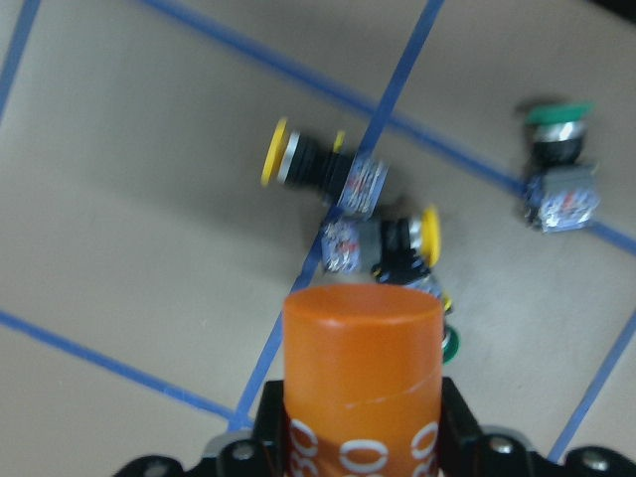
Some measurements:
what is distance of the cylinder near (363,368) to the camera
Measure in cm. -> Approximately 11.8 cm
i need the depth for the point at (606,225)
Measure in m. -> Approximately 0.339 m
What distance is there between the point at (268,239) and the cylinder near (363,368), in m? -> Approximately 0.235 m
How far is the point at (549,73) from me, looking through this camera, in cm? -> Approximately 30.0 cm
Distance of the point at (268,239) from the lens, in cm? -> Approximately 34.5 cm
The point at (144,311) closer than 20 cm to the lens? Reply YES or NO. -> NO
